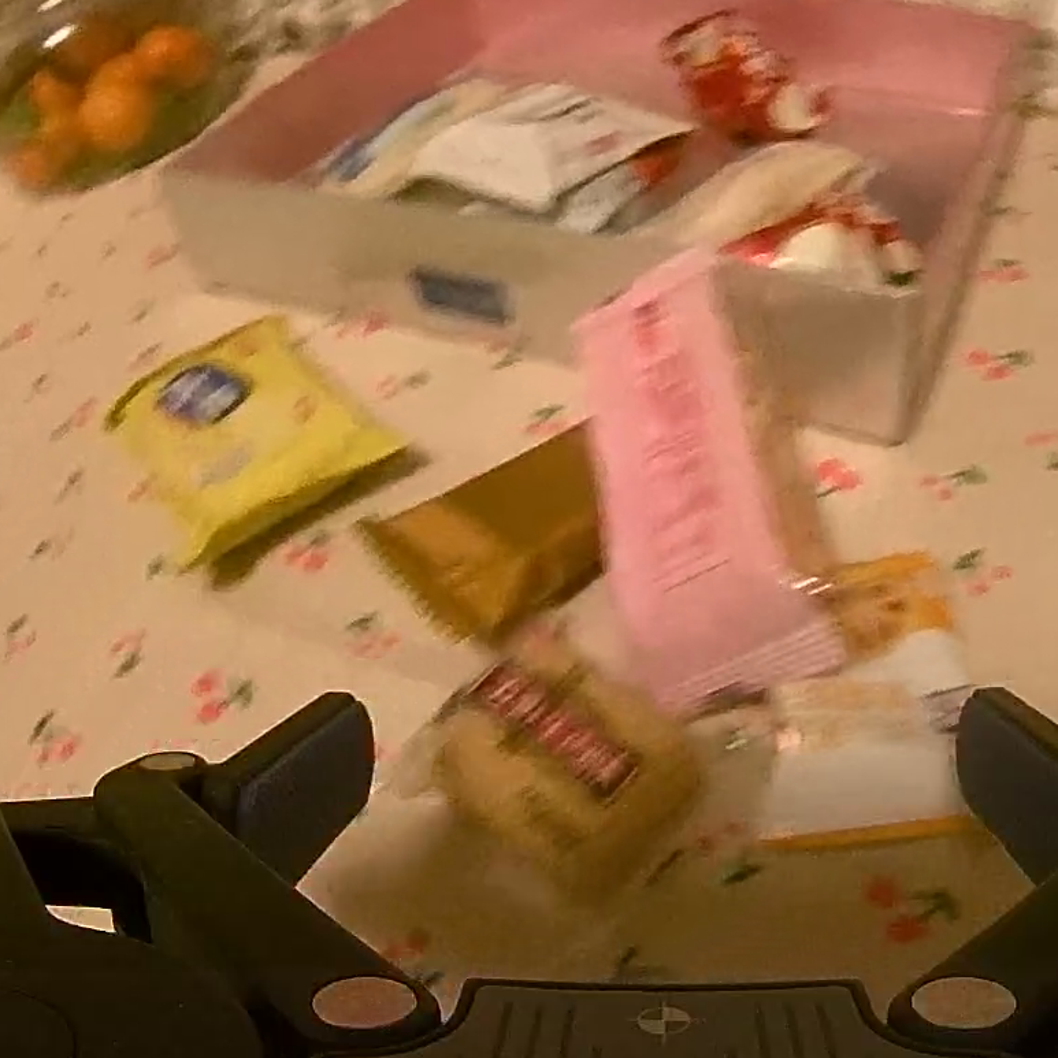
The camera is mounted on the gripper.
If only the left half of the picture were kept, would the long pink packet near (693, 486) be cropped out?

Yes.

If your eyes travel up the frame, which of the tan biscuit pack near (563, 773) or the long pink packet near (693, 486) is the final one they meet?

The long pink packet.

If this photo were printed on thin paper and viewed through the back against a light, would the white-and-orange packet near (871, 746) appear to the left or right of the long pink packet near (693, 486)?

Left.

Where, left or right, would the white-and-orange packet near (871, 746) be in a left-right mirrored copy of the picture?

Left.

